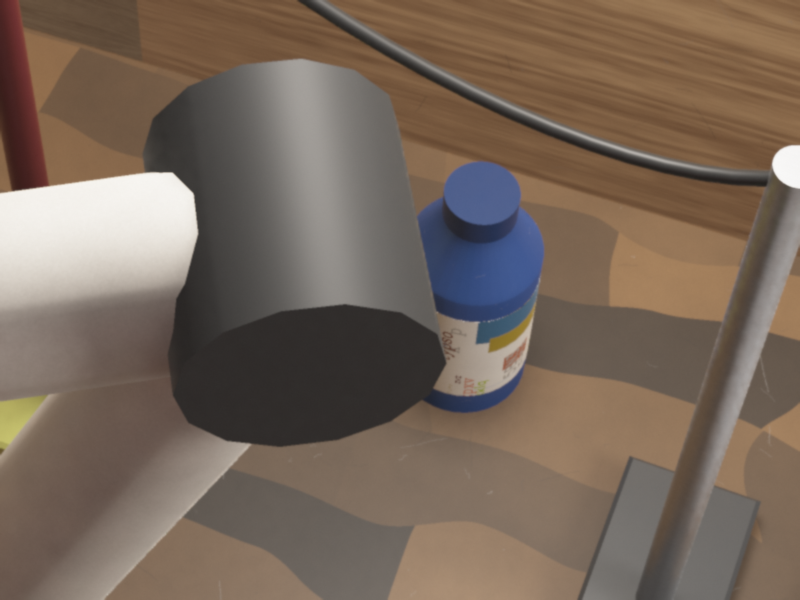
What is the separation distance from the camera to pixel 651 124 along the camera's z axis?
1349 millimetres

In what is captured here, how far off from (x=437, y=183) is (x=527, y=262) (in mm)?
144

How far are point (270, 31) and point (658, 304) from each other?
50.6cm

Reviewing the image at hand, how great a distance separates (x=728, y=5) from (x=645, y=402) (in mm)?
376

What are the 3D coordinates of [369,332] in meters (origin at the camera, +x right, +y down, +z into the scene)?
(-0.007, 0.008, 0.508)

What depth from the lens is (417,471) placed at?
0.92 m

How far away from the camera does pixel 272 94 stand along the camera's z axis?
0.53 meters

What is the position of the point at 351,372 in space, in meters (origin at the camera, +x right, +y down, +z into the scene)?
(-0.012, 0.017, 0.522)

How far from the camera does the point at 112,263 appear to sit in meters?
0.51

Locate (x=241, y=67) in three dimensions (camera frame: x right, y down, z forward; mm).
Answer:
(-39, -57, 530)

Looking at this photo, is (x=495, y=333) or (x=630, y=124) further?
(x=630, y=124)

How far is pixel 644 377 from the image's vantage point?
0.95 meters

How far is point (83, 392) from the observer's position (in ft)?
1.89

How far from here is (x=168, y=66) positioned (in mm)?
1467

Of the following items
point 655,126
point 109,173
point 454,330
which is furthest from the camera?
point 655,126

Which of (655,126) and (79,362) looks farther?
(655,126)

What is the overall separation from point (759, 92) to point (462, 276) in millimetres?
489

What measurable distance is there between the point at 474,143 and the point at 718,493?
561mm

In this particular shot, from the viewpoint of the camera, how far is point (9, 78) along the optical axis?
0.72 metres

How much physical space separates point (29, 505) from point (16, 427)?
305 millimetres

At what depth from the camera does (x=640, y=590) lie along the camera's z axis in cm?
86.2

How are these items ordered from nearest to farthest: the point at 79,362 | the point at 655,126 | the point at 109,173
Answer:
1. the point at 79,362
2. the point at 109,173
3. the point at 655,126
